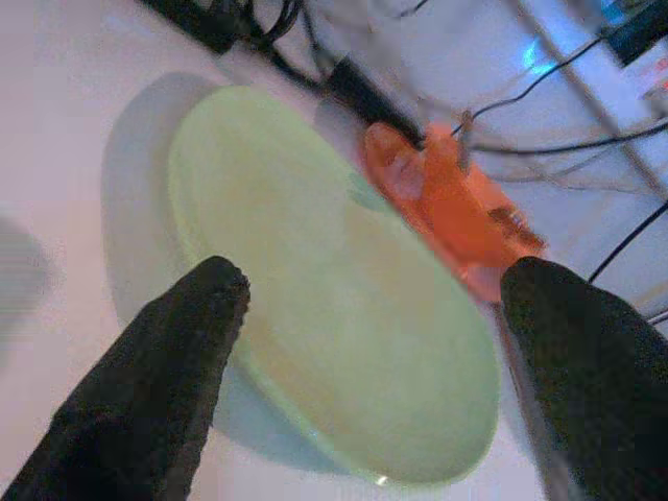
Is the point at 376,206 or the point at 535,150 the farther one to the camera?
the point at 535,150

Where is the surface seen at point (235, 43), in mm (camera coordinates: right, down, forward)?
(-84, -172, 343)

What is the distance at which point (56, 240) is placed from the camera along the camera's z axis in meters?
0.131

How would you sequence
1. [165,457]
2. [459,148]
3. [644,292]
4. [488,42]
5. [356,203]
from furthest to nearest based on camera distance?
[644,292]
[488,42]
[459,148]
[356,203]
[165,457]

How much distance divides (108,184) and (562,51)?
51.8 centimetres

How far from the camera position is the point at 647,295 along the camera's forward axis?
60.8 cm

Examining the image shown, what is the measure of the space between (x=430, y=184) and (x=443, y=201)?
22 mm

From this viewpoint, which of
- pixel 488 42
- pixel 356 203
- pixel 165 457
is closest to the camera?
pixel 165 457

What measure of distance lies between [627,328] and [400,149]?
1.284ft

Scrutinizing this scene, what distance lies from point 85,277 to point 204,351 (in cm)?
8.1

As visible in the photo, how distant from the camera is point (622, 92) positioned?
1.597ft

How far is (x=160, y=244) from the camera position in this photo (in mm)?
158

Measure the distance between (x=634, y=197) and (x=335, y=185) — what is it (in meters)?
0.480

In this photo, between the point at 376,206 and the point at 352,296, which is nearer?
the point at 352,296

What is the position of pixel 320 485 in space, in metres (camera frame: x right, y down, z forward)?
(-0.006, 0.080, 0.144)

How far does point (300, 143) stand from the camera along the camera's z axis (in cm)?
26.1

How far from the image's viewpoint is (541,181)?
0.558 meters

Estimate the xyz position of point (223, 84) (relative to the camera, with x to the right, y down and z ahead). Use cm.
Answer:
(-7.7, -11.5, 28.5)

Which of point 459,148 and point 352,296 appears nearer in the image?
point 352,296

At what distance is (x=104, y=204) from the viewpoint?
0.496ft

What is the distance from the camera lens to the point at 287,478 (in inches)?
5.44

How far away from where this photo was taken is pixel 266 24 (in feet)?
1.269

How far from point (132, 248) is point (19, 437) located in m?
0.067
